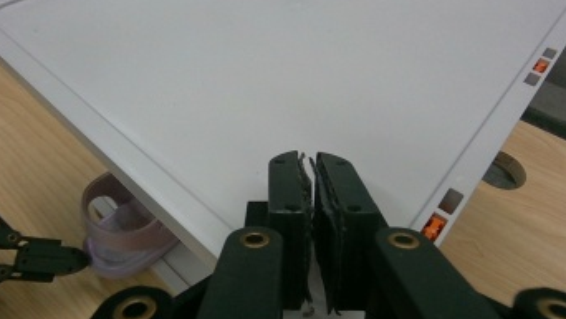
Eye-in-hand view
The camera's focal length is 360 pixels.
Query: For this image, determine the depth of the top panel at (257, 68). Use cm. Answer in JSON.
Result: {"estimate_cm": 16}
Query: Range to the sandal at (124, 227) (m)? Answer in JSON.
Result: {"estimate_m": 0.27}
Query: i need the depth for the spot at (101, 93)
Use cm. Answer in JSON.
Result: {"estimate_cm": 15}
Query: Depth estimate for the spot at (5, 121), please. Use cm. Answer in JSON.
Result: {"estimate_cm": 36}
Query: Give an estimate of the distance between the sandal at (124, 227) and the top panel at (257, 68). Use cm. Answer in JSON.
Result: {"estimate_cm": 18}
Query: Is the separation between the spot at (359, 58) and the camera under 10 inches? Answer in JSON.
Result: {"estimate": true}
